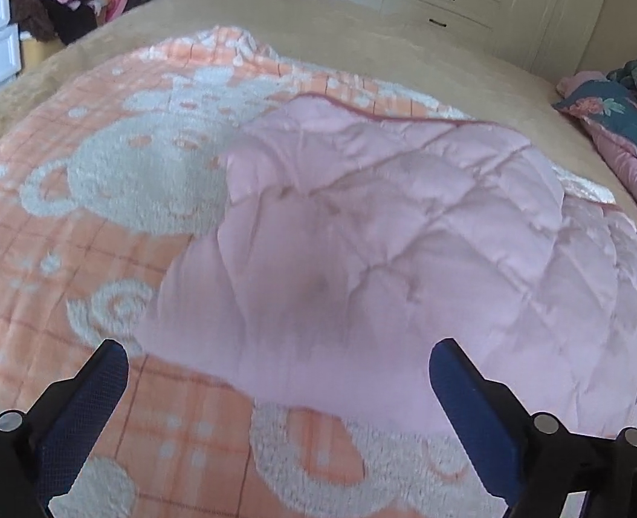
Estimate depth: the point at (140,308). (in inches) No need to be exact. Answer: 9 in
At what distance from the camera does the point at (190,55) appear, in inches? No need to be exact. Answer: 20 in
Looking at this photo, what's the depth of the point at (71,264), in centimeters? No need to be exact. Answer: 24 cm
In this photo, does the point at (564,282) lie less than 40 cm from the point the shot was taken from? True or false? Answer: True
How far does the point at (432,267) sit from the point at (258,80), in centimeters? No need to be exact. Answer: 45 cm
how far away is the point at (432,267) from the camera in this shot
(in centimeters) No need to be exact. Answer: 21 cm
